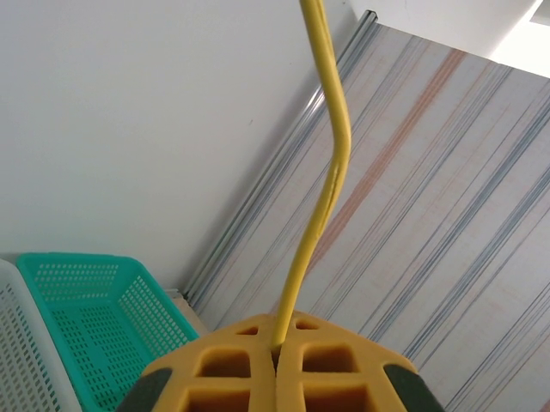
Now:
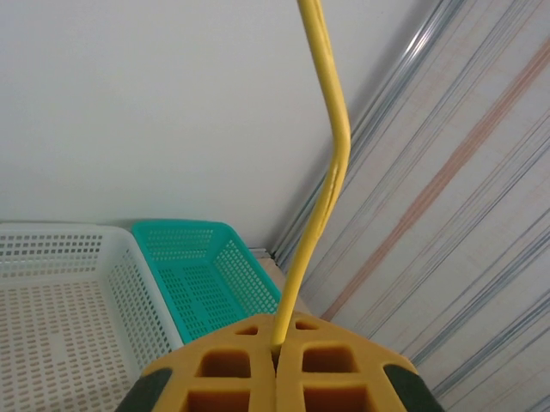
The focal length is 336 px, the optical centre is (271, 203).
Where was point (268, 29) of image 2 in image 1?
[186, 62]
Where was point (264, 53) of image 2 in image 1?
[181, 84]
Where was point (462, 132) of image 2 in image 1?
[361, 170]
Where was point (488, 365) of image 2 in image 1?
hidden
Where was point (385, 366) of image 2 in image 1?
on the gripper
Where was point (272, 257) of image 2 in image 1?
[185, 297]
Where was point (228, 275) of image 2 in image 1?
[134, 315]
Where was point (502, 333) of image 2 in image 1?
[405, 352]
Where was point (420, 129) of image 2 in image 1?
[326, 167]
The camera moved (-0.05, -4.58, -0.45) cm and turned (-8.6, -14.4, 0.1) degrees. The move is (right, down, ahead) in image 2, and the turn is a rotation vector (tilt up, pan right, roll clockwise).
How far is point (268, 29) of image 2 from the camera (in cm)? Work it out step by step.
In image 1: (186, 62)
Lens distortion: small
Without the rotation = (186, 62) rotated by (8.6, 14.4, -0.1) degrees = (269, 4)
Parallax in y = 4 - 29 = -25 px
Pixels from centre = 4 - 203 = -199 px
Depth = (focal length * move down - pixels from centre * move ahead) / parallax = (336 * (-4.58) - (-199) * (-0.45)) / (-25) = (-1538.88 - 89.55) / (-25) = -1628.43 / (-25) = 65.1 cm
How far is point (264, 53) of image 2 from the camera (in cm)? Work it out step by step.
In image 1: (181, 84)
Lens distortion: small
Without the rotation = (181, 84) rotated by (8.6, 14.4, -0.1) degrees = (264, 29)
Parallax in y = 29 - 53 = -24 px
Pixels from centre = 29 - 203 = -174 px
Depth = (focal length * move down - pixels from centre * move ahead) / parallax = (336 * (-4.58) - (-174) * (-0.45)) / (-24) = (-1538.88 - 78.3) / (-24) = -1617.18 / (-24) = 67.4 cm
